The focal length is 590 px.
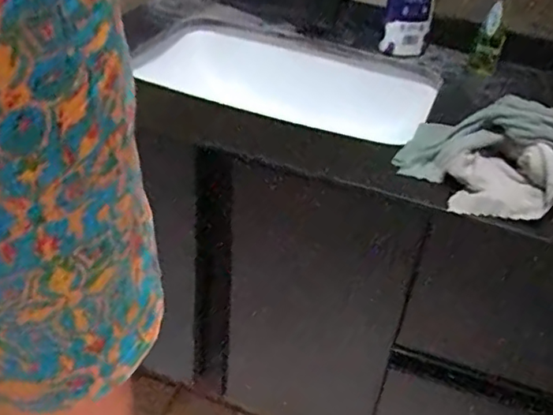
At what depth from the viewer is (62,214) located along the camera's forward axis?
0.22 meters

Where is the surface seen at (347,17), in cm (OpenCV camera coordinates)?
(13.6, -36.4, 112.3)

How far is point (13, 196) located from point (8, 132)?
0.086 feet

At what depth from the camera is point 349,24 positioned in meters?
1.12

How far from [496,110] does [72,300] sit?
628 millimetres

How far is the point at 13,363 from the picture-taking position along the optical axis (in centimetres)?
24.0

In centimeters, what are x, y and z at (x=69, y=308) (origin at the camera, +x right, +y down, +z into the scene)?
(-8.4, 4.1, 24.1)

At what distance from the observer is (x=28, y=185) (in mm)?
199

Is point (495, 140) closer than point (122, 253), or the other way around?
point (122, 253)

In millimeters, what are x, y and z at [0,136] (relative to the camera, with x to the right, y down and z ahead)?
(-84, -22, 181)

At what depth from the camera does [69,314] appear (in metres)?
0.24

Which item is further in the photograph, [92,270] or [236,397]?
[236,397]

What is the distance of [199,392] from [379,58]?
2.669ft

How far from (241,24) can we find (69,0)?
0.96 meters

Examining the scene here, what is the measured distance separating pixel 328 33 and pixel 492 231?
2.065ft

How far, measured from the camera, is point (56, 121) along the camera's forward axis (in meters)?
0.19

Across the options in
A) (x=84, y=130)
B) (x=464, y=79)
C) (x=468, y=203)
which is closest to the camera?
(x=84, y=130)

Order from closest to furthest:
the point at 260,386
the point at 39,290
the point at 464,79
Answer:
the point at 39,290, the point at 464,79, the point at 260,386

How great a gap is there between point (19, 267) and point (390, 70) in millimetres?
853

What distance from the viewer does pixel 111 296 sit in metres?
0.26

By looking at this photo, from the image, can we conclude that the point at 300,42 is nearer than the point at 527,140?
No

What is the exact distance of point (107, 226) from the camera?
0.780 feet

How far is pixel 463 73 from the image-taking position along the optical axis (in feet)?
3.15
